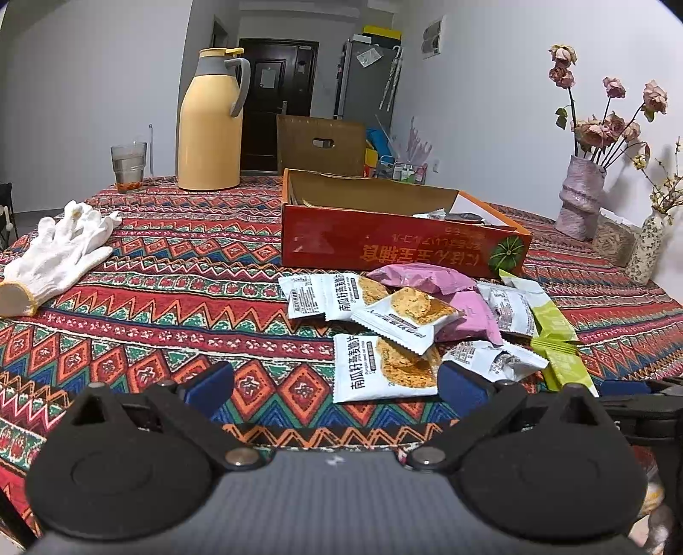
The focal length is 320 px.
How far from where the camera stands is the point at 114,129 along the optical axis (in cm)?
209.8

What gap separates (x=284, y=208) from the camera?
1.020ft

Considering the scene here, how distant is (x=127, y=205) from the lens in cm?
47.3

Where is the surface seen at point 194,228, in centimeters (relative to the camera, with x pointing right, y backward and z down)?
(-20.2, -41.5, -8.0)

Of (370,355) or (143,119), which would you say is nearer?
(370,355)

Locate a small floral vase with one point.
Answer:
[647,248]

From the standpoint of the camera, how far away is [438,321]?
0.228 m

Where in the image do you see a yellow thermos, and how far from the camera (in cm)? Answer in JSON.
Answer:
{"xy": [211, 124], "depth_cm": 53.6}

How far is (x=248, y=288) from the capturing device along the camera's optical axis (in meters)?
0.296

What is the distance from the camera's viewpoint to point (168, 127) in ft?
7.303

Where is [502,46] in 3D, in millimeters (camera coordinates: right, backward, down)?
(841, -1110, -1208)

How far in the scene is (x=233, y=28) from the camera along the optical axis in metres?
3.154

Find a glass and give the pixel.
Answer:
(128,165)

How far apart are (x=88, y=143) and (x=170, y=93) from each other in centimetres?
96.9

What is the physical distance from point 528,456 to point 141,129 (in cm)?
308.8

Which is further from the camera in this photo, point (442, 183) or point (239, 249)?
point (442, 183)

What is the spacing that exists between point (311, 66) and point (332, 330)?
16.207 ft

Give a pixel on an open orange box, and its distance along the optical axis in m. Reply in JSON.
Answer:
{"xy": [384, 239], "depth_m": 0.341}

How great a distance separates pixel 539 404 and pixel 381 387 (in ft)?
0.404

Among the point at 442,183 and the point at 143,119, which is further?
the point at 143,119

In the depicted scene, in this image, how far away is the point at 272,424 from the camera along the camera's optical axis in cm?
17.0
